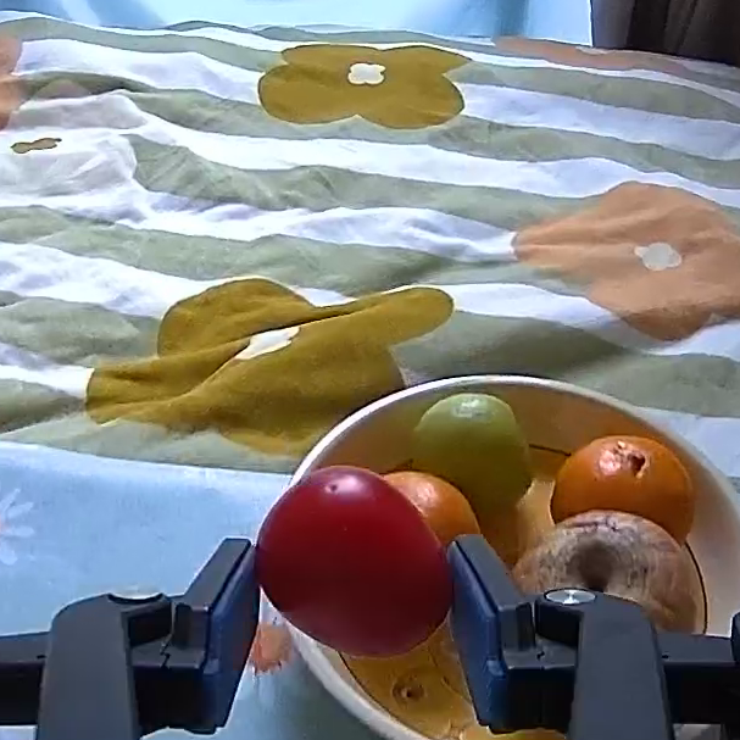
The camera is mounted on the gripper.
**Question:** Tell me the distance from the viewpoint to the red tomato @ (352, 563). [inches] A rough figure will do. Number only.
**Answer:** 6

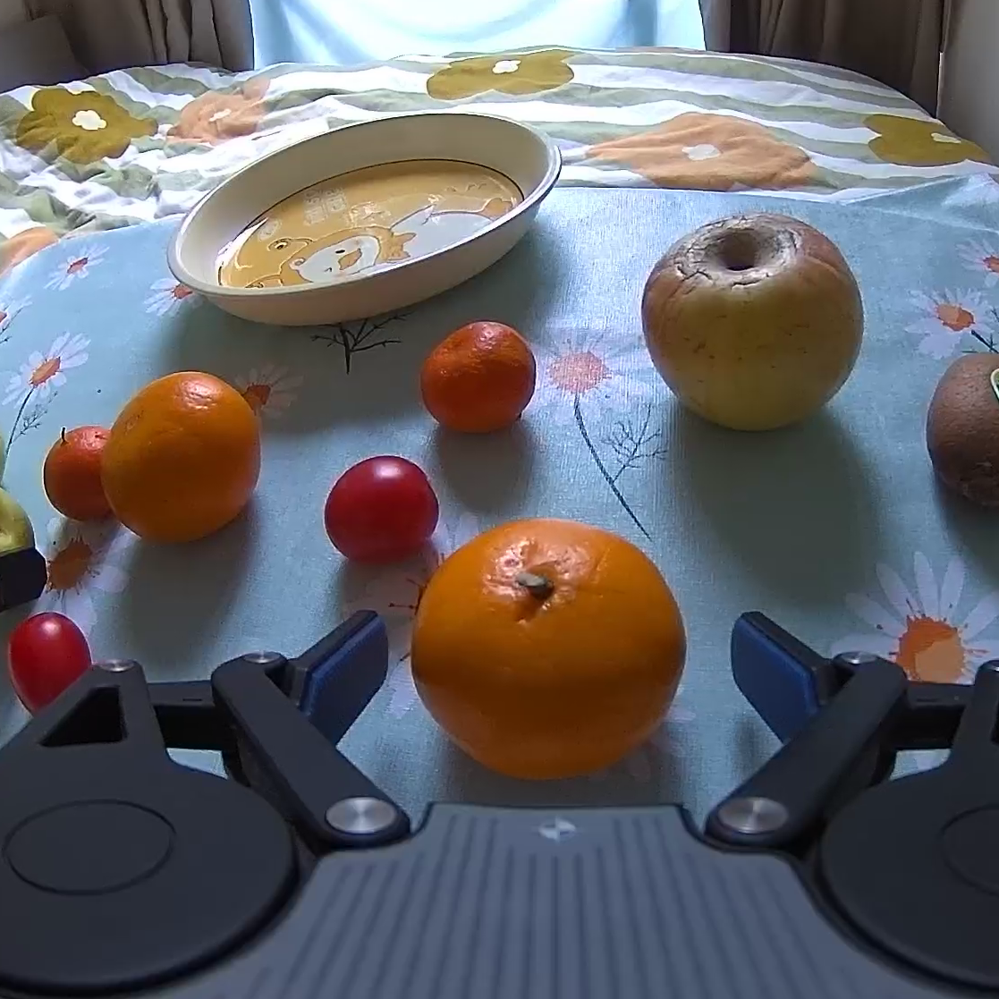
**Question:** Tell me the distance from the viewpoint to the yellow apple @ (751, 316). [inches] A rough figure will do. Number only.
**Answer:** 7

